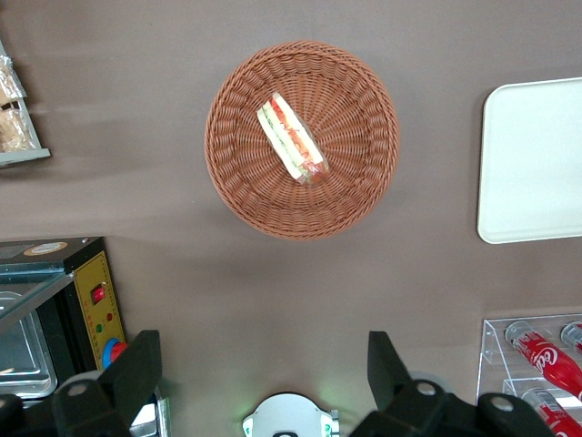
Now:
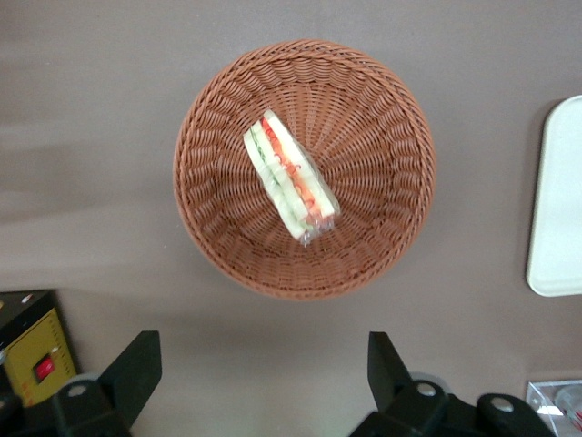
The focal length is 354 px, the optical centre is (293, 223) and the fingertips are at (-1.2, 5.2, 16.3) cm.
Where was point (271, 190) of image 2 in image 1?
[277, 147]
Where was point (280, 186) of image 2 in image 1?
[284, 144]
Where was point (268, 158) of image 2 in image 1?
[275, 126]
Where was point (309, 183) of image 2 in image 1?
[305, 141]
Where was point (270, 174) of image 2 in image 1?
[277, 137]
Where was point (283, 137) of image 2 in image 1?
[286, 110]
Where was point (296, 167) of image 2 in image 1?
[296, 130]
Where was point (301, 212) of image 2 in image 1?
[299, 160]
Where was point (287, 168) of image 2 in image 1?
[290, 132]
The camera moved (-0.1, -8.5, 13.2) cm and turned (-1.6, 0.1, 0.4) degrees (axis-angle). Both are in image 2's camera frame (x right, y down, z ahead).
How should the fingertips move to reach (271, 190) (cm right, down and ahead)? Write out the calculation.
Match in image 1: (277, 147)
Lens distortion: small
Without the rotation = (277, 147) rotated by (1.6, -0.1, -0.4) degrees = (276, 137)
Parallax in y = 137 − 190 = -53 px
Pixels from centre = 137 − 223 = -86 px
Depth = (focal length × move down − pixels from centre × move ahead) ÷ parallax = (354 × (-8.5) − (-86) × 13.2) ÷ (-53) = (-3009 − (-1135.2)) ÷ (-53) = -1873.8 ÷ (-53) = 35.4 cm
Right of the camera = (x − centre x) × depth ÷ focal length = (271 − 293) × 35.4 ÷ 354 = -2.2 cm
Down from the camera = (y − centre y) × depth ÷ focal length = (190 − 223) × 35.4 ÷ 354 = -3.3 cm
From the fingertips = (right, down, depth) − fingertips = (-2.2, -3.3, 35.4) − (-1.2, 5.2, 16.3) = (-1.0, -8.5, 19.1) cm
Would the fingertips close on that exact spot? no
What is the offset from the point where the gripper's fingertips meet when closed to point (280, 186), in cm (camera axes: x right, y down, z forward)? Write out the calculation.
Match in image 1: (284, 144)
Lens distortion: small
Without the rotation = (284, 144) rotated by (1.6, -0.1, -0.4) degrees = (283, 134)
Parallax in y = 134 − 186 = -52 px
Pixels from centre = 134 − 223 = -89 px
Depth = (focal length × move down − pixels from centre × move ahead) ÷ parallax = (354 × (-8.5) − (-89) × 13.2) ÷ (-52) = (-3009 − (-1174.8)) ÷ (-52) = -1834.2 ÷ (-52) = 35.3 cm
Right of the camera = (x − centre x) × depth ÷ focal length = (280 − 293) × 35.3 ÷ 354 = -1.3 cm
Down from the camera = (y − centre y) × depth ÷ focal length = (186 − 223) × 35.3 ÷ 354 = -3.7 cm
From the fingertips = (right, down, depth) − fingertips = (-1.3, -3.7, 35.3) − (-1.2, 5.2, 16.3) = (-0.1, -8.9, 19.0) cm
Would the fingertips close on that exact spot? no
